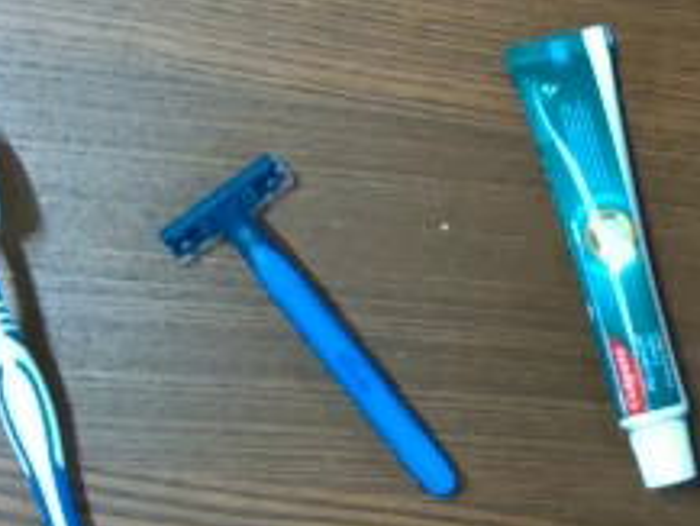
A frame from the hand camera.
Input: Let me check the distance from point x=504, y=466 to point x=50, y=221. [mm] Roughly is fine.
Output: 154 mm
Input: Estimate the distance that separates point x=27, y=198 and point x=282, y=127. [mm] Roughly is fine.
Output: 77 mm
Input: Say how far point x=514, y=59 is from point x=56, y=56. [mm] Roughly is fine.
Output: 139 mm
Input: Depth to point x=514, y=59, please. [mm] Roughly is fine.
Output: 329 mm
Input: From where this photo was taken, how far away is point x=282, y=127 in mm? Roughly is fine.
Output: 336 mm
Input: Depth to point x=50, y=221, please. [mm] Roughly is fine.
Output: 336 mm
